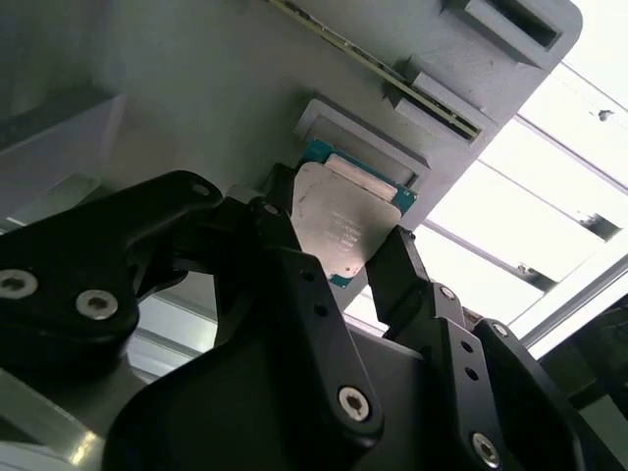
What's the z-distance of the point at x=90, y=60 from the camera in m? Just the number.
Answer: 0.154
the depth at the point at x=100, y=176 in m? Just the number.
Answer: 0.182
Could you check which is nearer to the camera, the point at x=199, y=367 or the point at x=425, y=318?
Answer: point at x=199, y=367
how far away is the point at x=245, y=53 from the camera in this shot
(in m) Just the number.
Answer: 0.151
